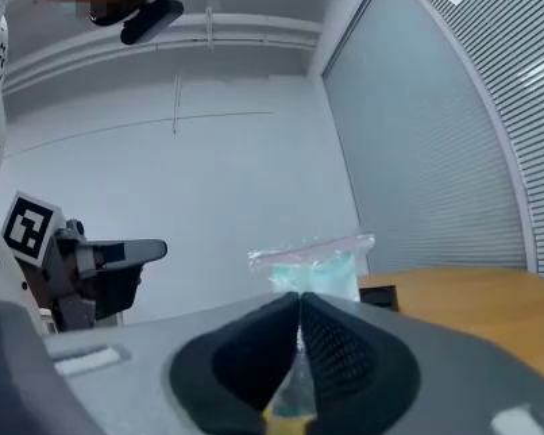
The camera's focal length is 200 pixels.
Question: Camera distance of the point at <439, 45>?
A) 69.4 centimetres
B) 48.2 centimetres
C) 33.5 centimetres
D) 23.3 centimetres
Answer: B

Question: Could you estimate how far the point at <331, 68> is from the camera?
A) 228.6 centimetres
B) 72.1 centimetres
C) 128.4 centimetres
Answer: C

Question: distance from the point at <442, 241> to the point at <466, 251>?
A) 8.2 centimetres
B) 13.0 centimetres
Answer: B

